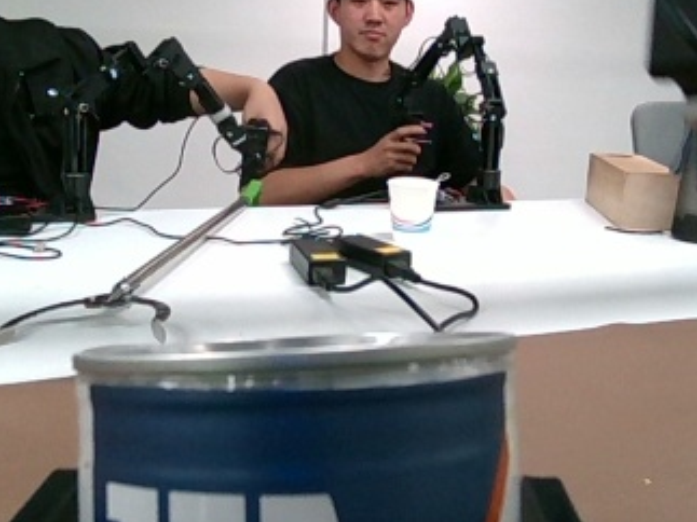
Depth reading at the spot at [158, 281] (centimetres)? Roughly 92.3 centimetres.
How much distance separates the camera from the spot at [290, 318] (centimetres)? Roughly 80.9 centimetres.
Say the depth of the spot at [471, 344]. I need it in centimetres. Roughly 13.5 centimetres.
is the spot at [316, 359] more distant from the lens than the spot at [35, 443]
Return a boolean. False
